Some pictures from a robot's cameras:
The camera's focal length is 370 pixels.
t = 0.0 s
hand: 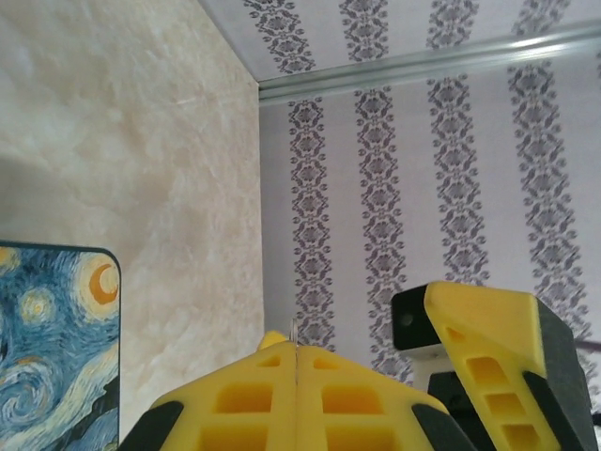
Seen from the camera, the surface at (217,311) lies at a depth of 18.1 inches.
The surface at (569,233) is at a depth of 23.4 inches.
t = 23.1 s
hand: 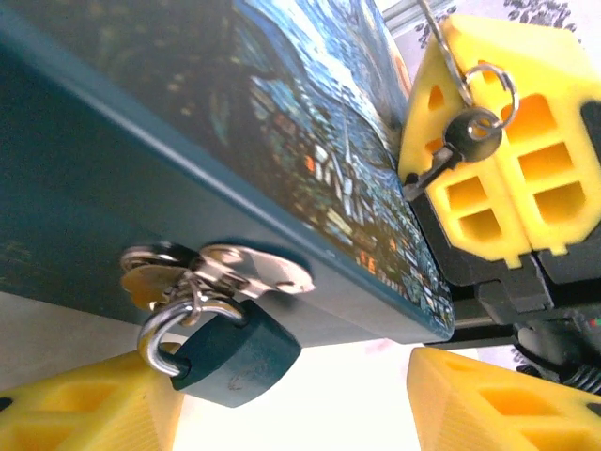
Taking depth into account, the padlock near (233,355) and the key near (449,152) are 2.9 inches apart.
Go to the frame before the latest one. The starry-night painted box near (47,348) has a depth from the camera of 5.9 inches.
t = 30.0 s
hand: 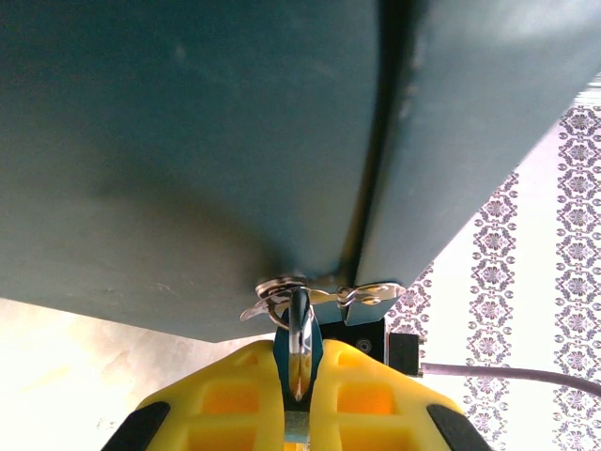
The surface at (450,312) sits 25.0 inches from the camera.
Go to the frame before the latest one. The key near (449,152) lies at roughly 3.8 inches from the camera.
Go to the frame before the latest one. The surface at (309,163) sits 2.4 inches from the camera.
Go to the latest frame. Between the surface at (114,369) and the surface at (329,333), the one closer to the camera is the surface at (114,369).
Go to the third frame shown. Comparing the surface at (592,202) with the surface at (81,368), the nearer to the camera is the surface at (81,368).
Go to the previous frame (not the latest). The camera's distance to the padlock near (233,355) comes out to 3.0 inches.
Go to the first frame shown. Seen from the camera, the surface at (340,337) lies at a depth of 26.2 inches.
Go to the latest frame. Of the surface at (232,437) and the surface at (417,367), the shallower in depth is the surface at (232,437).
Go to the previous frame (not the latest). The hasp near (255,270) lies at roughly 2.3 inches from the camera.
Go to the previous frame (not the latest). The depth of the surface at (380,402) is 8.8 inches.
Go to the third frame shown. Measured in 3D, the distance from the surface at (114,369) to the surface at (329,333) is 4.6 inches.
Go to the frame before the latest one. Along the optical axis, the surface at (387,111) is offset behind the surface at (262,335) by 1.5 inches.
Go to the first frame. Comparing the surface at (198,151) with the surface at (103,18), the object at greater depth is the surface at (198,151).
